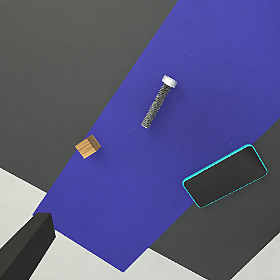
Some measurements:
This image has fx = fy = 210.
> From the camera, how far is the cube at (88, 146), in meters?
The camera is 0.40 meters from the cube at (88, 146).
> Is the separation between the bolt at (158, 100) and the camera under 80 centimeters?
yes
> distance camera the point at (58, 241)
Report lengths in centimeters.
About 147 centimeters.
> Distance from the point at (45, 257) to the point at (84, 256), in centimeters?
Roughly 29 centimeters in a straight line.
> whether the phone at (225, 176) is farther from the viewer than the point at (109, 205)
no
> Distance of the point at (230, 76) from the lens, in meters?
The camera is 0.35 meters from the point at (230, 76).
